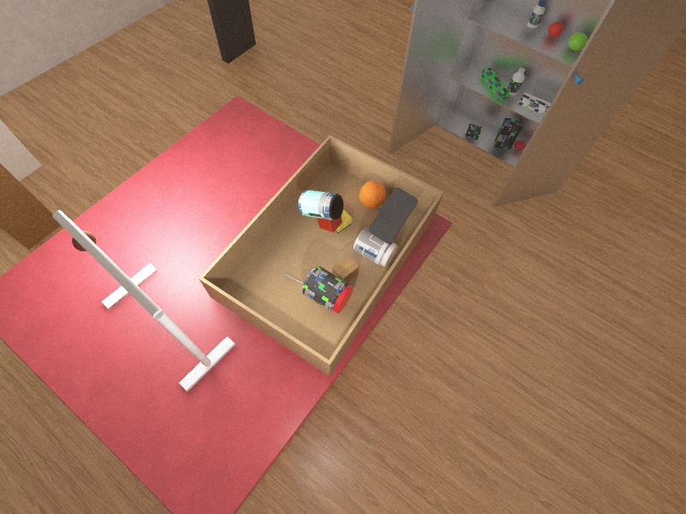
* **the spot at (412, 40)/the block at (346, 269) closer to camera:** block at (346, 269)
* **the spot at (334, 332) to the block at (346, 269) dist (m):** 0.175
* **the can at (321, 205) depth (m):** 1.118
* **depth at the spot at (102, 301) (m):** 1.126
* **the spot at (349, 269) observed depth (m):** 1.145
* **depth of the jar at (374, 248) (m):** 1.158
